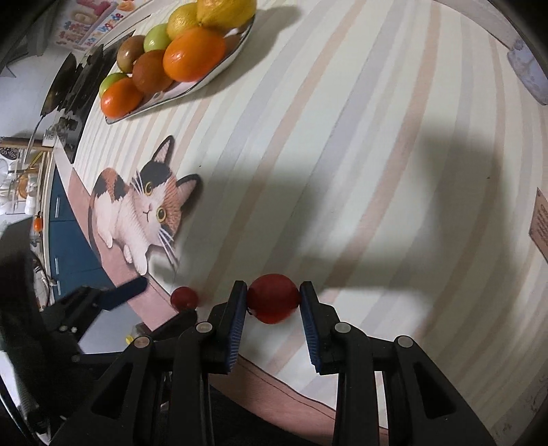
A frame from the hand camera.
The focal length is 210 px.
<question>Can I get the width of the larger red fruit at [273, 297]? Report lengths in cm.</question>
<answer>3.2 centimetres</answer>
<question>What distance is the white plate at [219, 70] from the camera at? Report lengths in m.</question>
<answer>0.149 metres</answer>
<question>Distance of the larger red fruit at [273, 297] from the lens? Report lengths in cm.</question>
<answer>11.8 centimetres</answer>
